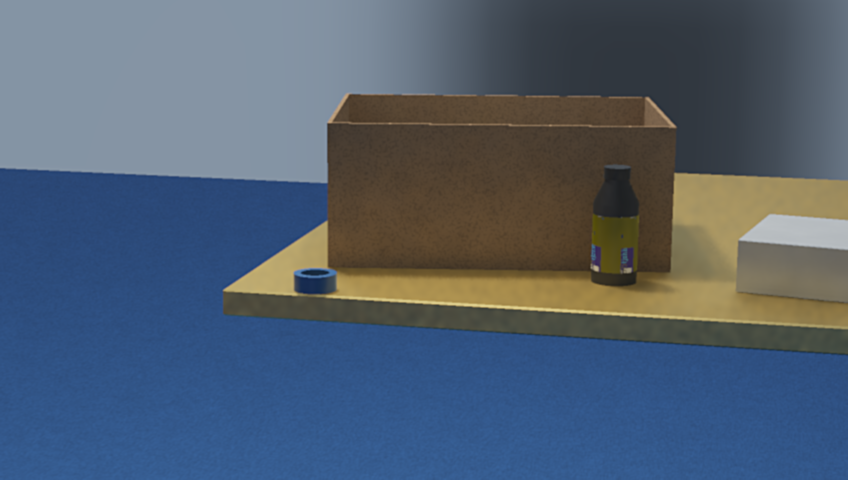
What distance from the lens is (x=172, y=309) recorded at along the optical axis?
4637 mm

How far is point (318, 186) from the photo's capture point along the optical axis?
6.666 meters

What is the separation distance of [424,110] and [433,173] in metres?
0.298

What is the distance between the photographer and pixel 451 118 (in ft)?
7.212

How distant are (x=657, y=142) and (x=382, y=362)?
2.290 m

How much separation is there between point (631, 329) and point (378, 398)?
212.9 centimetres

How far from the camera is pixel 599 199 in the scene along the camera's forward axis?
6.074 feet

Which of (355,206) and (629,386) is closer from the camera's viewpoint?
(355,206)

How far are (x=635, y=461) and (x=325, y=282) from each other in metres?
1.738

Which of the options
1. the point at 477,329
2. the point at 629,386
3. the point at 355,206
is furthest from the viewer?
the point at 629,386

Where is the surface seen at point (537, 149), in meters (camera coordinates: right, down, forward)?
(0.130, -0.104, 1.906)

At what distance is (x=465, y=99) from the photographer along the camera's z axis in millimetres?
2193

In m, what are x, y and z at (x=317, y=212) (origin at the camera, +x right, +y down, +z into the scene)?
(-0.392, -0.101, 6.107)

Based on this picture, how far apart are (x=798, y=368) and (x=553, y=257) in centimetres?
232.6

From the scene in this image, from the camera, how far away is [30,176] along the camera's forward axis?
6.842 meters

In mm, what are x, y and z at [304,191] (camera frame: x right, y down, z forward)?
(-472, -191, 6548)

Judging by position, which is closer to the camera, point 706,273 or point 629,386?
point 706,273

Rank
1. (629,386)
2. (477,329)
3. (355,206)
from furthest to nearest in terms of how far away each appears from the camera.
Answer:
(629,386) → (355,206) → (477,329)

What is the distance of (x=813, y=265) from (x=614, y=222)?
220 millimetres

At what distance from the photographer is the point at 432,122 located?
7.218 feet

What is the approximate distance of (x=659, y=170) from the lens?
190.7 cm

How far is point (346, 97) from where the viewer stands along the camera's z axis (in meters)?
2.157

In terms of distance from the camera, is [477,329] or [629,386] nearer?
[477,329]
